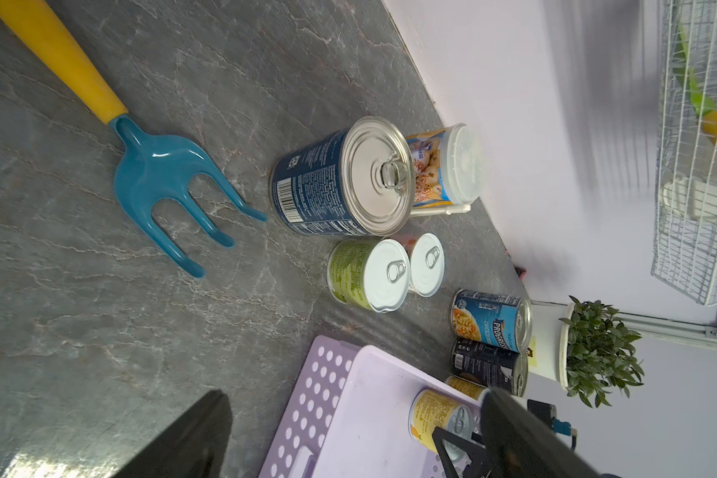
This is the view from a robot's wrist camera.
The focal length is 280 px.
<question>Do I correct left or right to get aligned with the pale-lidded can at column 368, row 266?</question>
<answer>right</answer>
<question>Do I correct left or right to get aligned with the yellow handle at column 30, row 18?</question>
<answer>left</answer>
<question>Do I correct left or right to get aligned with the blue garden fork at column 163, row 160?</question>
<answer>left</answer>
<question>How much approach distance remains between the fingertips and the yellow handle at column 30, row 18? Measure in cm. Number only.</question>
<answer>13.2</answer>
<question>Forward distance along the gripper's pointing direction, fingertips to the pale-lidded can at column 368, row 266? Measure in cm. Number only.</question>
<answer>17.9</answer>
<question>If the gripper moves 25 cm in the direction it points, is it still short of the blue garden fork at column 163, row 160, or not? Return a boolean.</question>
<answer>false</answer>
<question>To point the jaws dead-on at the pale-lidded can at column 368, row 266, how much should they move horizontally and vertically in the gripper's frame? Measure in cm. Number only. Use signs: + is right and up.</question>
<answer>1.7, -5.5</answer>
